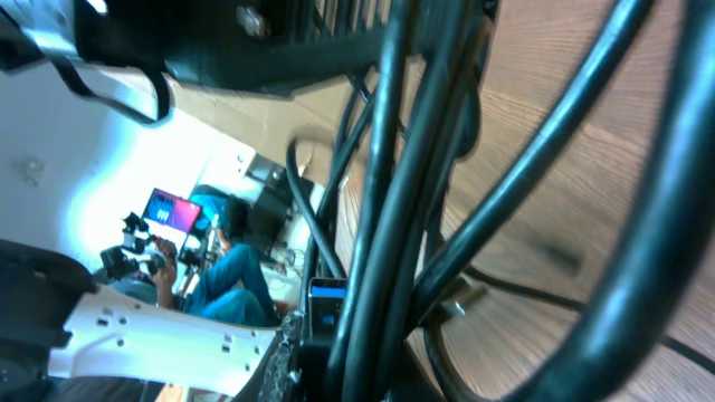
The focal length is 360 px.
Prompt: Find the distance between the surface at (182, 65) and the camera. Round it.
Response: Approximately 4 inches.

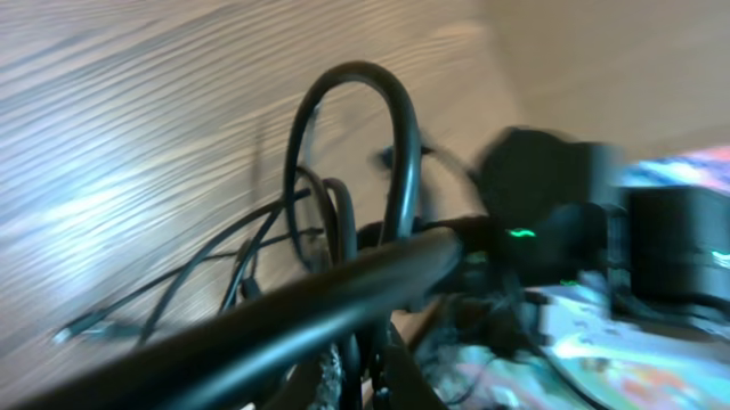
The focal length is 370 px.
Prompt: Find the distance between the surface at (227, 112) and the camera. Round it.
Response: Approximately 16 inches.

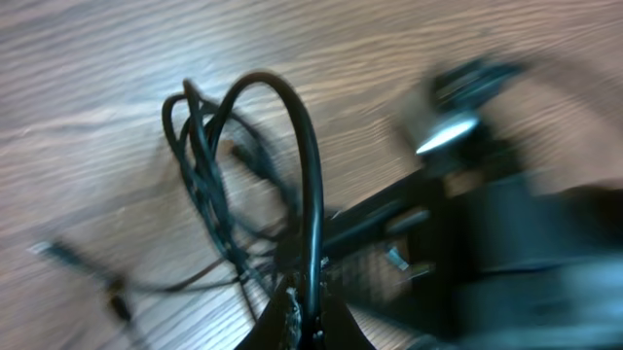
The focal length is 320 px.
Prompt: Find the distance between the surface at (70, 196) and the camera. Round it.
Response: Approximately 10 inches.

